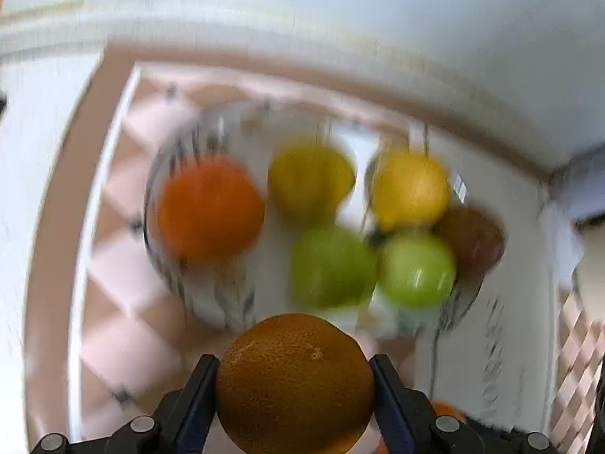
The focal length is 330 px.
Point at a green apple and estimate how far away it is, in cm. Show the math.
Pixel: (418, 265)
Edges: (416, 308), (418, 233)
Size in the image = √((418 − 416)² + (308 − 233)²) = 75 px
Physical size ≈ 5.3 cm
Distance = focal length × physical size / size in the image = 330 × 5.3 / 75 = 23.3 cm
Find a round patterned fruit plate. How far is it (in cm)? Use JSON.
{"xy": [247, 289], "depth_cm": 22.1}
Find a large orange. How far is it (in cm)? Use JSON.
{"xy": [294, 380], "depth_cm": 9.1}
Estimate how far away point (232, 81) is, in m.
0.26
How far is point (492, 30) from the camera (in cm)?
19.8
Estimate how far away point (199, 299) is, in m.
0.21
